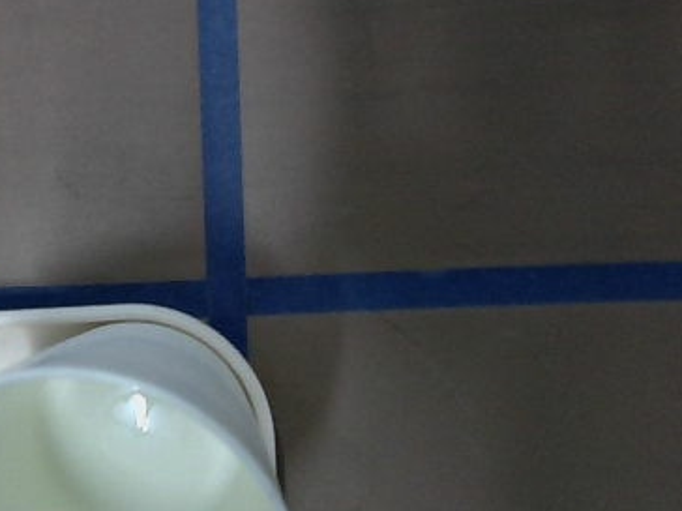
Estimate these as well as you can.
Looking through the camera, the spot at (538,43) is about twenty-two centimetres away.
In camera coordinates, the spot at (431,92) has a depth of twenty-two centimetres.
The scene depth at the spot at (158,40) is twenty-one centimetres.
The picture puts the spot at (302,502) at a depth of twenty-three centimetres.
